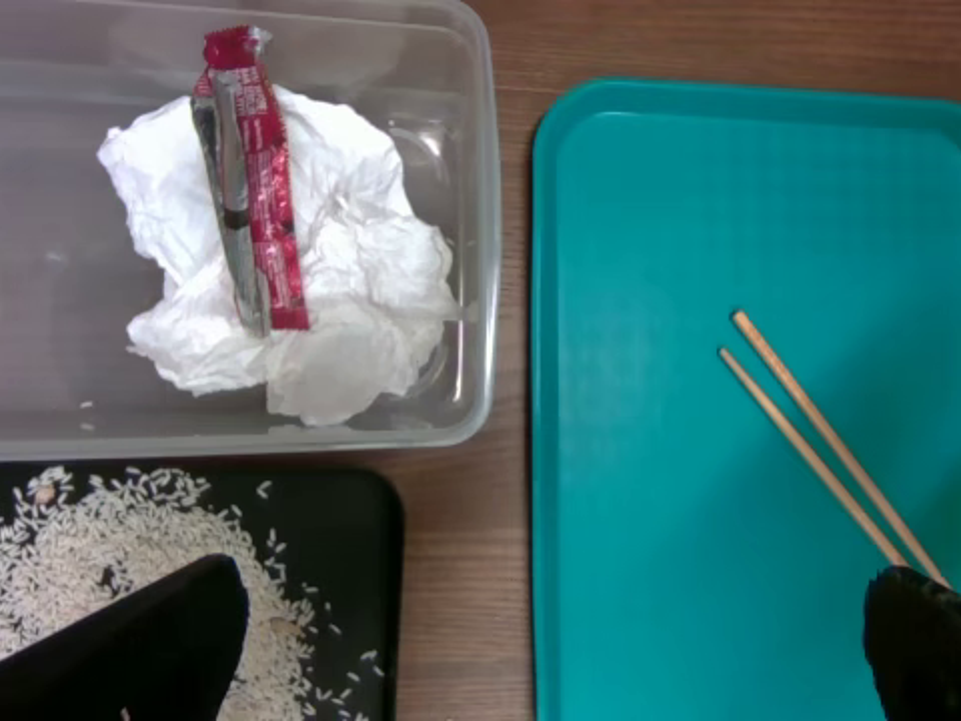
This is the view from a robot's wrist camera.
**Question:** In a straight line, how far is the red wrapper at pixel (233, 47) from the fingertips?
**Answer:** 0.254 m

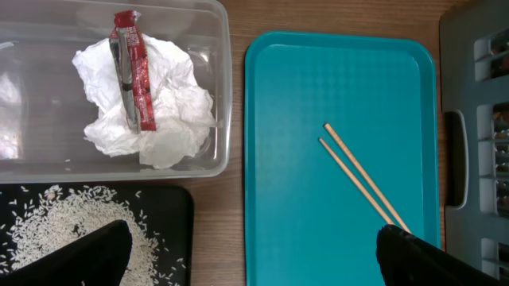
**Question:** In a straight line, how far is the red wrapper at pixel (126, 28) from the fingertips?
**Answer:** 0.245 m

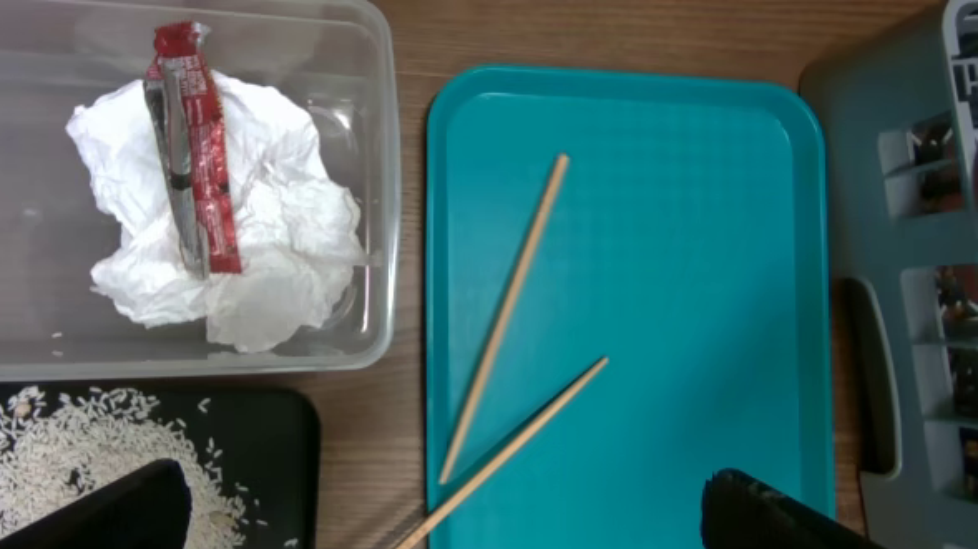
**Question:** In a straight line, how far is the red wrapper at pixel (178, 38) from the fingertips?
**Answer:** 0.254 m

